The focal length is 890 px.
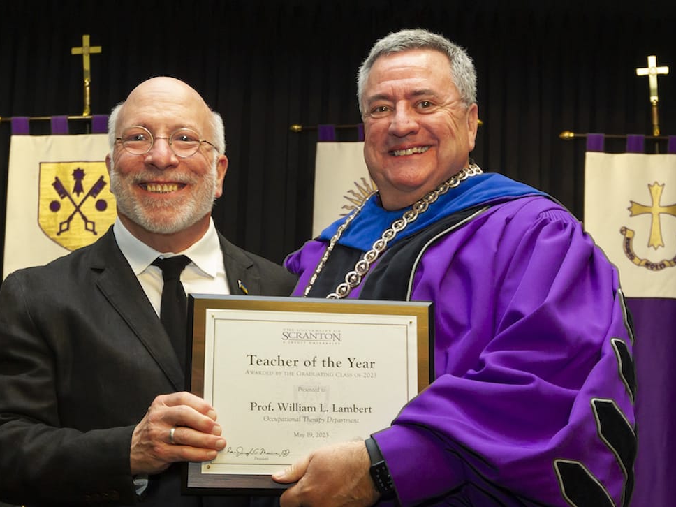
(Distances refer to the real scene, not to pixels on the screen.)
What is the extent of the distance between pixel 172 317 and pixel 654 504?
12.6ft

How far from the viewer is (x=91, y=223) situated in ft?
16.4

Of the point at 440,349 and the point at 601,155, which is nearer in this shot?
the point at 440,349

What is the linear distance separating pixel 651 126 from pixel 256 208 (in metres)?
2.48

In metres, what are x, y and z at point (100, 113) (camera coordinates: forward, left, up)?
(5.46, 1.45, 0.86)

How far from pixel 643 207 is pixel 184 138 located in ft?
11.5

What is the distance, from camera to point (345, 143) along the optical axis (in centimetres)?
509

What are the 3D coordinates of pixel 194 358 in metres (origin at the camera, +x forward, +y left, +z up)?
(1.73, 0.28, -0.20)

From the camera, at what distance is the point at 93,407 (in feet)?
6.65

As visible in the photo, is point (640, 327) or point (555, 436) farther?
point (640, 327)

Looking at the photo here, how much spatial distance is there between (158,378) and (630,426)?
1.02 meters

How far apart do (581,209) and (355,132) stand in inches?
57.2

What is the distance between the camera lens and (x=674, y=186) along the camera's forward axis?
5.10 m

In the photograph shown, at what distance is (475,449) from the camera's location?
162cm

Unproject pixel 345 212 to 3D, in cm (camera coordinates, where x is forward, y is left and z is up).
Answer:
(499, -4, 23)

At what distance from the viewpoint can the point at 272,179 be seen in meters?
5.42

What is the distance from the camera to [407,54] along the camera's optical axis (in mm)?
2150

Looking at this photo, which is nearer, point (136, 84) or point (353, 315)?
point (353, 315)

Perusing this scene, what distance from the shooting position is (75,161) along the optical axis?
5.07 metres

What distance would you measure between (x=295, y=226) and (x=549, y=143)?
1.64 m

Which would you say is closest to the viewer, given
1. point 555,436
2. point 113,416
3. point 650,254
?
point 555,436

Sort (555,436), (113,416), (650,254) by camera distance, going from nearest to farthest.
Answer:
(555,436), (113,416), (650,254)

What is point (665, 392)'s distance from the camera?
5.07 metres
